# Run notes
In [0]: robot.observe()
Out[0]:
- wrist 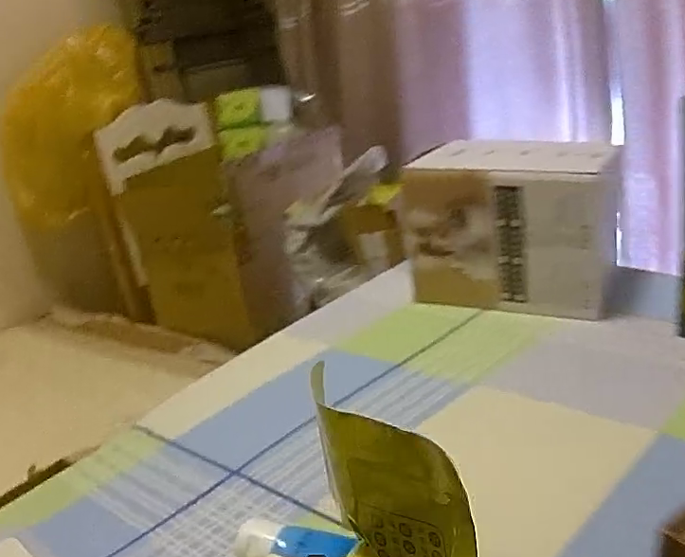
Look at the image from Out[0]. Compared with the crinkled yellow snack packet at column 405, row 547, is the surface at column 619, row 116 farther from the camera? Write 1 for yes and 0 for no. 1
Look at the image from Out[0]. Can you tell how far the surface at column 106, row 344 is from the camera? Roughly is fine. around 1.5m
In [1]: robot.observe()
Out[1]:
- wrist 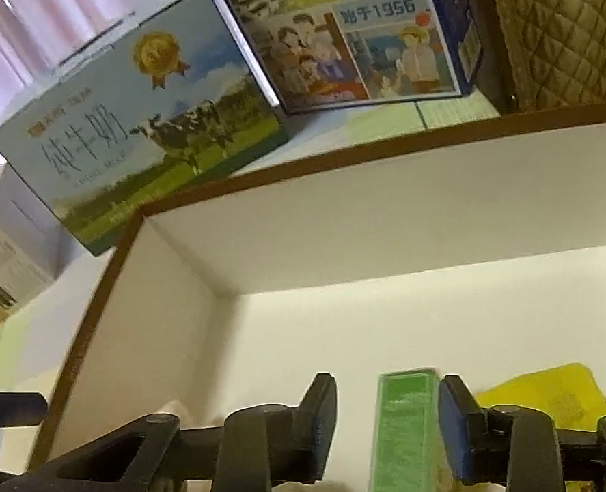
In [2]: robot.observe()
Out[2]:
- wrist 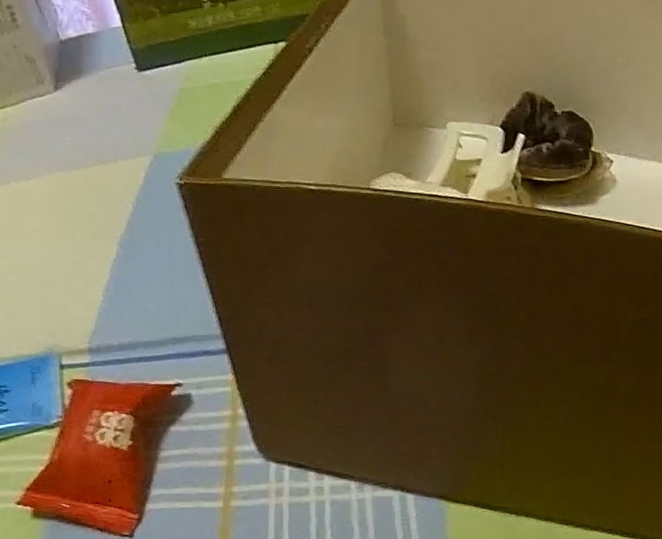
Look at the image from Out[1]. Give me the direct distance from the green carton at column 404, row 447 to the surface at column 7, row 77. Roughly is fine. around 1.6m
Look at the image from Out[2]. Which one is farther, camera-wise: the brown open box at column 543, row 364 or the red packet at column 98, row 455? the red packet
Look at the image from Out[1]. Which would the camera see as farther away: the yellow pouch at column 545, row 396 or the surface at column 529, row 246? the surface at column 529, row 246
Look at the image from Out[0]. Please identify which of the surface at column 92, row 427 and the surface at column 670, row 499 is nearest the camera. the surface at column 670, row 499
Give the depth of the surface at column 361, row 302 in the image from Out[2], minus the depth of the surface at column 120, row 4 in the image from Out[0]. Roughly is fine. -1.6m
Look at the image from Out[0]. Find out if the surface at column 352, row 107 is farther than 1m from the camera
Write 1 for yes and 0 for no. 1
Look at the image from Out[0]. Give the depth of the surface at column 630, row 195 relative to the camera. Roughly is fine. around 1.5m
